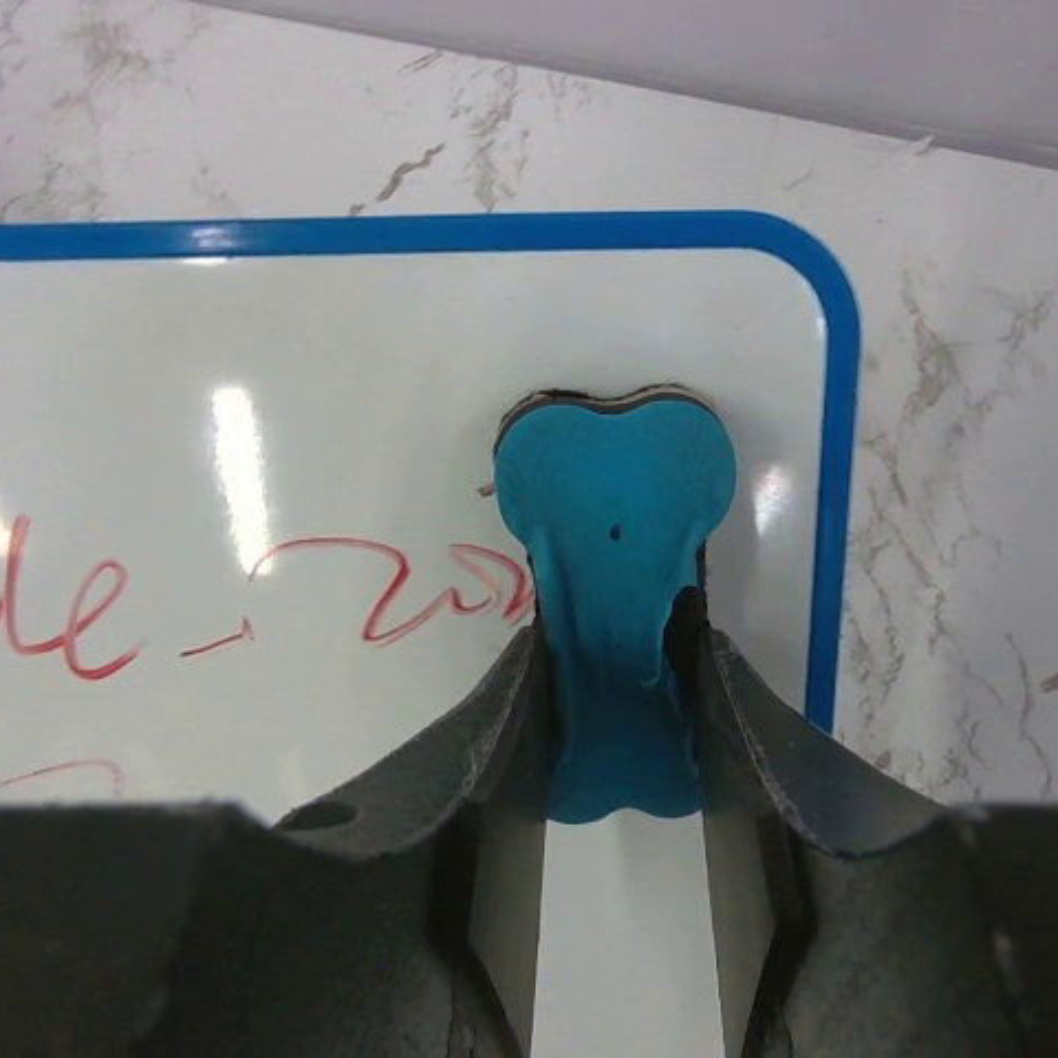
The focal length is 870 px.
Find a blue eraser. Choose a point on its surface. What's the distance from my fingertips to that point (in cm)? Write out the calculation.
Where the fingertips would meet: at (626, 651), depth ~ 14.9 cm
Blue eraser: at (609, 497), depth ~ 13.2 cm
Ahead = object depth - fingertip depth = 13.2 - 14.9 = -1.7 cm
Right of the fingertips ~ -0.2 cm
Down from the fingertips ~ -2.6 cm
Total distance = sqrt(ahead**2 + right**2 + down**2) = sqrt((-1.7)**2 + (-0.2)**2 + (-2.6)**2) = 3.1 cm
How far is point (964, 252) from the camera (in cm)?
29.1
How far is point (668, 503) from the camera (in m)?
0.133
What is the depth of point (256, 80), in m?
0.327
